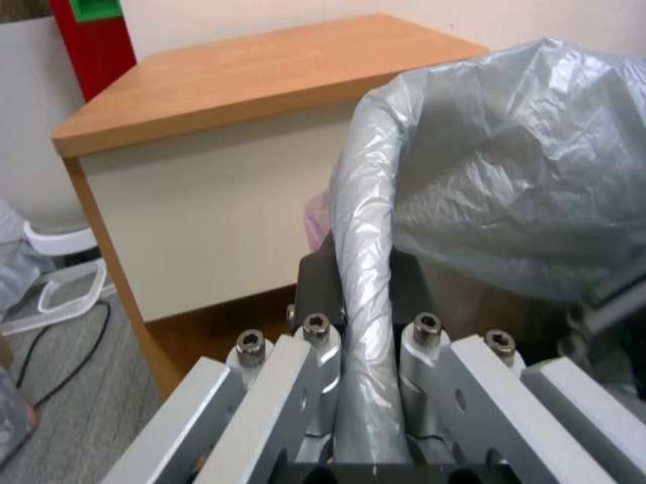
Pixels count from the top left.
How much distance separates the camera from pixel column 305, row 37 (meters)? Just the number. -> 0.450
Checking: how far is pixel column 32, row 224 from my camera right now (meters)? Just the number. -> 0.861
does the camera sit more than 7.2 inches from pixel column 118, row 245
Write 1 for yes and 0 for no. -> 1
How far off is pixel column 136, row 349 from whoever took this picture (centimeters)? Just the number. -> 71.0
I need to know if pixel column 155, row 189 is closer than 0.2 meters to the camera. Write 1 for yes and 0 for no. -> 0
